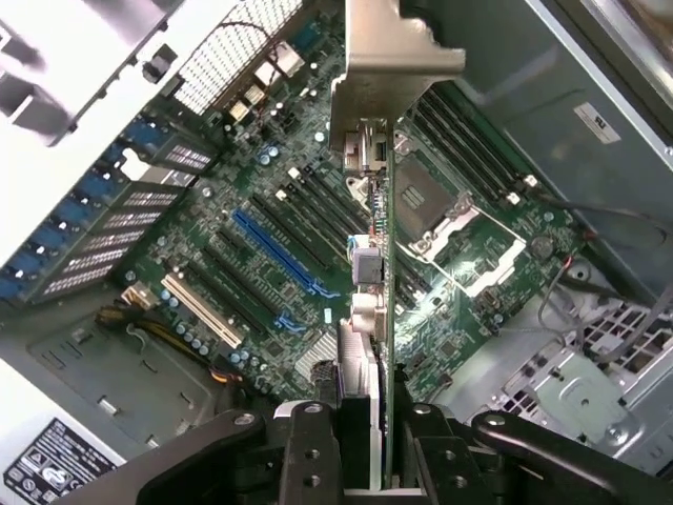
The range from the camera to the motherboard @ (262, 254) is 361 millimeters.
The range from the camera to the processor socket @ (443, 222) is 357 millimeters.
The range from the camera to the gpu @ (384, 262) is 127 millimeters.
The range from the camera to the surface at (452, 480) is 77 millimeters.
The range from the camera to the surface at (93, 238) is 262 millimeters.
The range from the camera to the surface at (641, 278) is 366 millimeters.
